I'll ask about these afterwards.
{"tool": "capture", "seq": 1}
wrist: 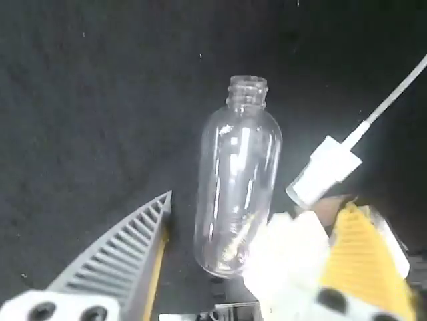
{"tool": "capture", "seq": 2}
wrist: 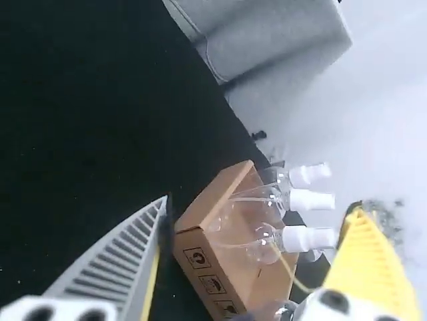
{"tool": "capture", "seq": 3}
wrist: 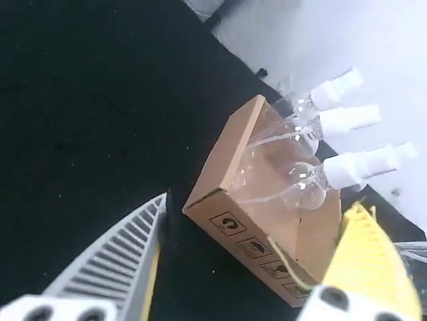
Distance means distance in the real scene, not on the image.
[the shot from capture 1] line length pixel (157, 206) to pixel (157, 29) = 9.6 centimeters
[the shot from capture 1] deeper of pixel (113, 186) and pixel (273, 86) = Pixel (113, 186)
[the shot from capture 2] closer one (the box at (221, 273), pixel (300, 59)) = The box at (221, 273)
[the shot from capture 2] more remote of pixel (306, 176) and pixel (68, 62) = Pixel (306, 176)
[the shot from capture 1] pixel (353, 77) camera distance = 16.6 centimeters
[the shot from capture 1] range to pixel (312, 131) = 17.8 centimeters
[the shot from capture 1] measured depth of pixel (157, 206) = 12.1 centimeters
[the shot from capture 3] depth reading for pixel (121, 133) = 25.5 centimeters
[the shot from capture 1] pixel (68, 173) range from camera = 19.6 centimeters
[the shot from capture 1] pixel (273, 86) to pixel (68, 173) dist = 13.8 centimeters
